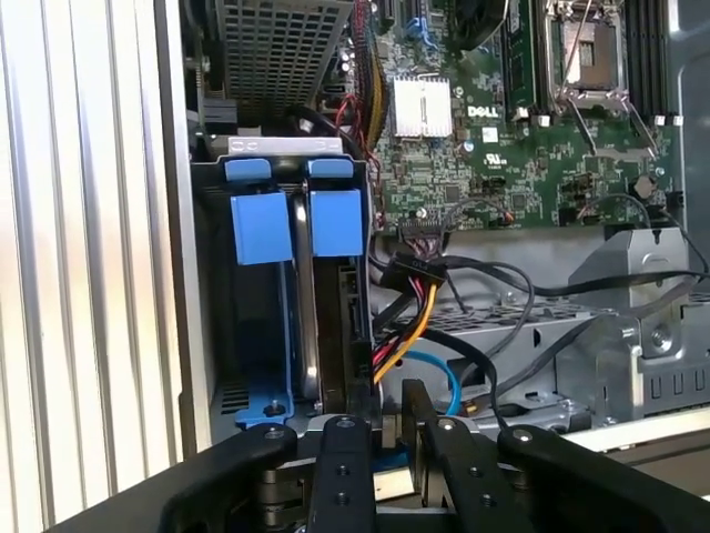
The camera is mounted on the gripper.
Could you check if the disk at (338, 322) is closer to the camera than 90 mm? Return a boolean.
False
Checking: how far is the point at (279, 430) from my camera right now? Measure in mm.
The distance from the camera to the point at (279, 430) is 114 mm.
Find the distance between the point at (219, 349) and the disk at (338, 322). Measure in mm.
The point at (219, 349) and the disk at (338, 322) sit about 151 mm from each other.
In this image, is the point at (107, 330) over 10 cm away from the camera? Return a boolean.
True
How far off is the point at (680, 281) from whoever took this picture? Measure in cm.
Looking through the camera, the point at (680, 281) is about 28.2 cm away.
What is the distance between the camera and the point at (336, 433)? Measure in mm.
Measured from the camera, the point at (336, 433) is 111 mm away.
